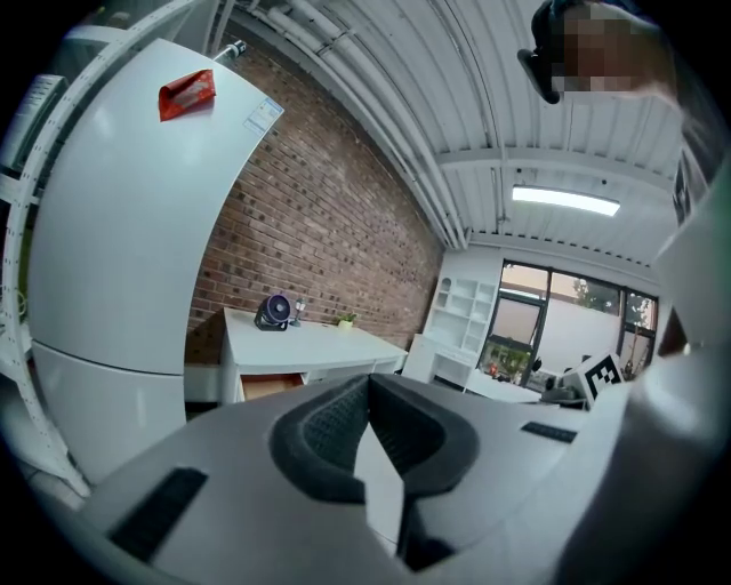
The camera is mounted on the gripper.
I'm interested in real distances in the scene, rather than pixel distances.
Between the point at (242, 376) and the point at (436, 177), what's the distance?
7.3 feet
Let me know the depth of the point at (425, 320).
10.5 feet
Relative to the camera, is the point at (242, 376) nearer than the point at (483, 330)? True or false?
true
